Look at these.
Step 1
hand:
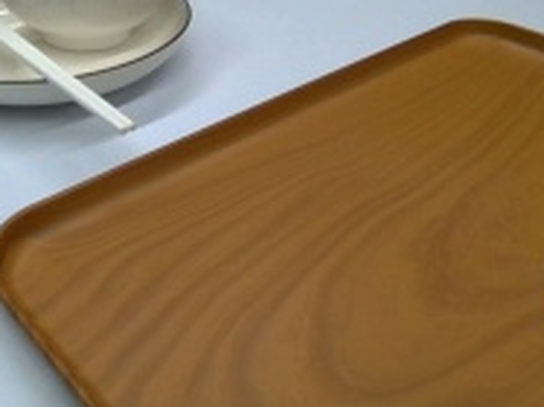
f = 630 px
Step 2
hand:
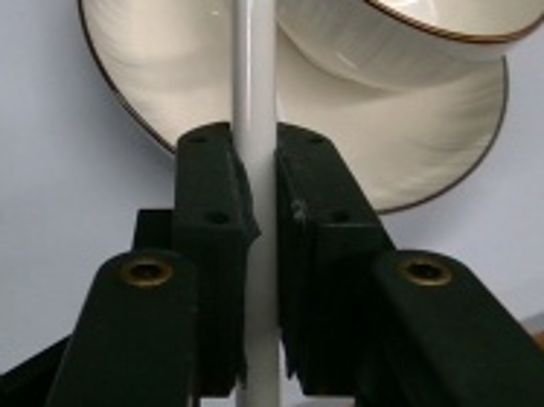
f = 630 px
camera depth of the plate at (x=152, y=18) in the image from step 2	0.254 m.
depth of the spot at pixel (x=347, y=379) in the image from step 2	0.087 m.
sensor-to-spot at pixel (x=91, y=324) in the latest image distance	0.064 m.
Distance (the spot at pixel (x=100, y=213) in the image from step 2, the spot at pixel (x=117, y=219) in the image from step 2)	0.006 m.
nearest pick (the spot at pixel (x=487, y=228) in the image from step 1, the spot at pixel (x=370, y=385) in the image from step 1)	The spot at pixel (x=370, y=385) in the image from step 1.
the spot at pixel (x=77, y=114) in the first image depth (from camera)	0.338 m.
